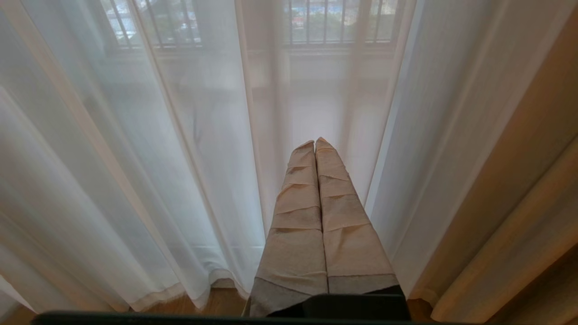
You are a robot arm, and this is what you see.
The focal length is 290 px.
pixel (x=205, y=307) camera depth (m)	1.29
